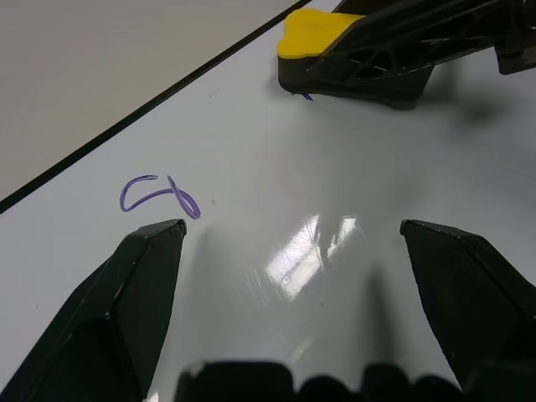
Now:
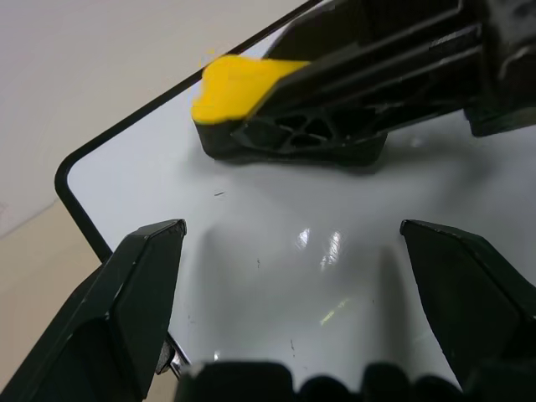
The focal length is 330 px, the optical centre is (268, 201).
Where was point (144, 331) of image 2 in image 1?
on the gripper
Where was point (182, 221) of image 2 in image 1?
on the gripper
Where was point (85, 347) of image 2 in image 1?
on the gripper
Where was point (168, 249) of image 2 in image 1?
on the gripper
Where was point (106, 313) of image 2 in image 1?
on the gripper
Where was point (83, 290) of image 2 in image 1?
on the gripper
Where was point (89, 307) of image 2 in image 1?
on the gripper
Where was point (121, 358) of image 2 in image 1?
on the gripper
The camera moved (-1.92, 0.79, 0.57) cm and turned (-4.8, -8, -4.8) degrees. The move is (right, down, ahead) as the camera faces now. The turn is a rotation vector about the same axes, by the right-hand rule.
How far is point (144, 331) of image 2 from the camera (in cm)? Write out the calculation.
Same point in image 1: it moves with the camera, so can't triangulate
Estimated depth ≈ 7.0 cm
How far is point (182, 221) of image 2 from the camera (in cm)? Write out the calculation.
Same point in image 1: it moves with the camera, so can't triangulate
Estimated depth ≈ 9.8 cm
